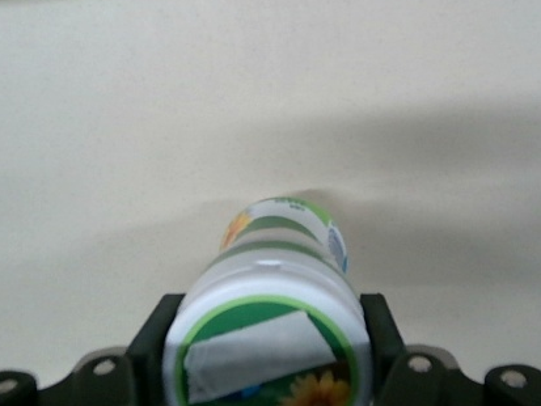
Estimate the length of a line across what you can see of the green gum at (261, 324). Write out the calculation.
True size: about 4.8 cm
Edge pixels: (172, 324), (366, 324)
Apparent size = 366 - 172 = 194 px
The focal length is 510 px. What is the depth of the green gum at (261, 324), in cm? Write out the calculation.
Depth = focal length * true size / apparent size = 510 * 4.8 / 194 = 12.6 cm
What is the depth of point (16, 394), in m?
0.097
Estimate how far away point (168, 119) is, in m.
0.236
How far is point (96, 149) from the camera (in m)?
0.239
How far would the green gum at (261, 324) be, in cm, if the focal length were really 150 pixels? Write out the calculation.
Depth = focal length * true size / apparent size = 150 * 4.8 / 194 = 3.7 cm
